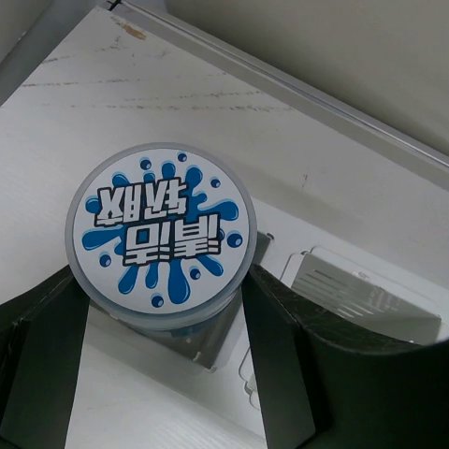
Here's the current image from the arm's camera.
What's the fingertip-to-target distance if the target is the white slotted box located at (352, 293)? Answer in a sentence.
Answer: The white slotted box located at (352, 293) is 0.112 meters away.
Give the distance from the end effector fingertips to the blue splash label located at (161, 235). Answer in a sentence.
Answer: Distance is 0.036 meters.
